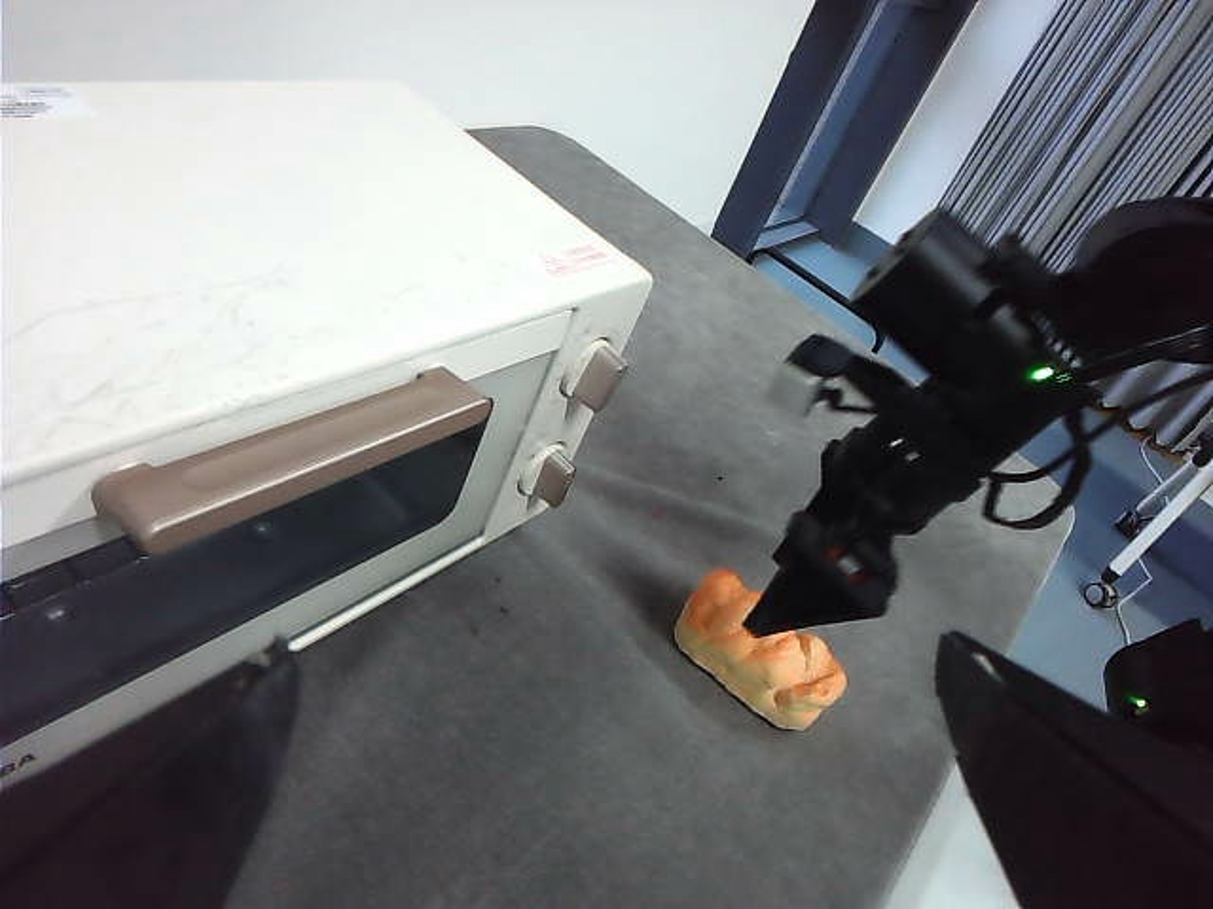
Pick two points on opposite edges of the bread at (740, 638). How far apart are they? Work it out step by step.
True size ~ 10.1 cm
Endpoints: (688, 599), (828, 706)
Size in pixels = sqrt((828 - 688)**2 + (706 - 599)**2) = 176 px
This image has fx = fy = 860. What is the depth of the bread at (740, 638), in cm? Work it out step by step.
Distance = focal length * true size / size in pixels = 860 * 10.1 / 176 = 49.4 cm
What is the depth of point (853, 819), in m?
0.50
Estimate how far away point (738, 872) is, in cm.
44.3
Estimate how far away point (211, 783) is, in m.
0.10
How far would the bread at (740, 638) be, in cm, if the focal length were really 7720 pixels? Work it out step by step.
Distance = focal length * true size / size in pixels = 7720 * 10.1 / 176 = 443.0 cm
